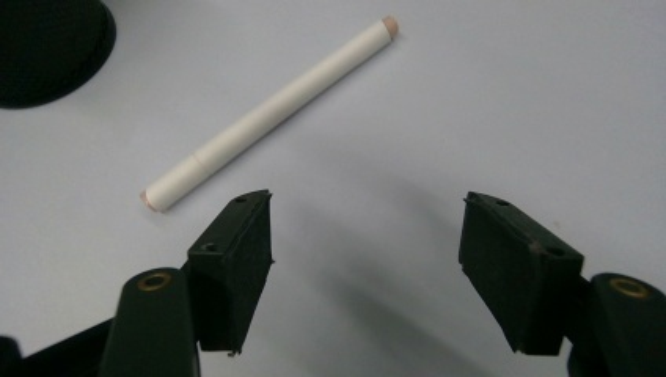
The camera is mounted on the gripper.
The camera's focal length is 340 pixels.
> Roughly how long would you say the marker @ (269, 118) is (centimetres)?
14.7 centimetres
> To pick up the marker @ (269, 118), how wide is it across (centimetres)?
1.2 centimetres
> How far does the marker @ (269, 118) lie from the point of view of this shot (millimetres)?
157 millimetres
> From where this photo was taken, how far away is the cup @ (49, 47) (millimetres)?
161 millimetres
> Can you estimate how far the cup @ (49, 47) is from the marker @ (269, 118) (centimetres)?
11.1 centimetres
